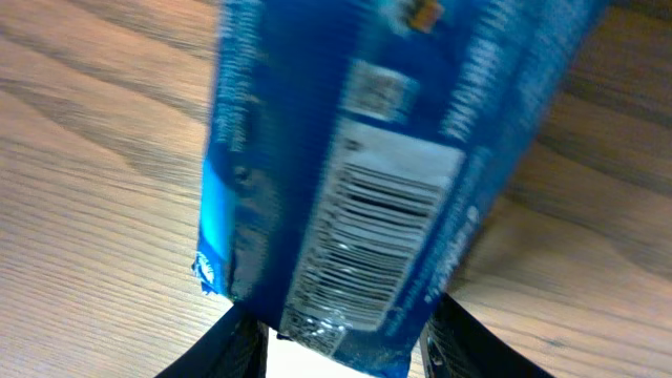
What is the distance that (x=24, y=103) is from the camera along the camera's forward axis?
3.39 inches

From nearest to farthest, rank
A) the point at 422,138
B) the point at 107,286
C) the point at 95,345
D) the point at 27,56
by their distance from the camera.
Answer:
the point at 422,138 → the point at 27,56 → the point at 107,286 → the point at 95,345

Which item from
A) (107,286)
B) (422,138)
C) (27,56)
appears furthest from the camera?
(107,286)

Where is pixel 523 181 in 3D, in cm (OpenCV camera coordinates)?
(4.1, -0.1, 7.3)

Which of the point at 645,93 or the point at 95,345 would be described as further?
the point at 95,345

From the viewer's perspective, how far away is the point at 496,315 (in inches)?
3.65

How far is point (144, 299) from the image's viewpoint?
0.116 metres

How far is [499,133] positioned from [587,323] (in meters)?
0.065

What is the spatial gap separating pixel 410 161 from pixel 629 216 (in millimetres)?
54

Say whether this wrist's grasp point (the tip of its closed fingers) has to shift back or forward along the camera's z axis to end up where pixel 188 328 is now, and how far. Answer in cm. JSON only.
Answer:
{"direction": "forward", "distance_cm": 2.5}

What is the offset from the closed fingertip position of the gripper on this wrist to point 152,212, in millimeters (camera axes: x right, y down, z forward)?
(-51, -28, 1)

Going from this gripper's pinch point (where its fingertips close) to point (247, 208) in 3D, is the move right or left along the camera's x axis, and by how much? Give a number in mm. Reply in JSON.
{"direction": "left", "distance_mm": 17}

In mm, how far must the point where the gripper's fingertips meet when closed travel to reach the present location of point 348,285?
26

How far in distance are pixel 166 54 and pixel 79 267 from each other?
85 millimetres

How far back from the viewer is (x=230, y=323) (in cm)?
7.1

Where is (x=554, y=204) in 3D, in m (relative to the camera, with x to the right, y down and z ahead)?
(0.049, 0.004, 0.075)

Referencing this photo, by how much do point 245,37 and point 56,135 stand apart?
68 mm

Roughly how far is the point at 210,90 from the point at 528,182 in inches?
2.86

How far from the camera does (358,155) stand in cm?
6.0

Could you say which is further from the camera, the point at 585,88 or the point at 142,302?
the point at 142,302

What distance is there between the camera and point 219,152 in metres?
0.065

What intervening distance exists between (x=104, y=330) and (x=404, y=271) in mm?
124

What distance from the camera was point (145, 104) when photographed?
0.080m

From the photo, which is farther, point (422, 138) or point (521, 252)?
point (521, 252)

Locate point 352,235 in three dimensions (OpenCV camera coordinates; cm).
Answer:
(0.4, 0.9, 6.7)

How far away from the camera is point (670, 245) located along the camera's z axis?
0.074 meters

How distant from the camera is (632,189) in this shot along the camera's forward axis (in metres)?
0.070
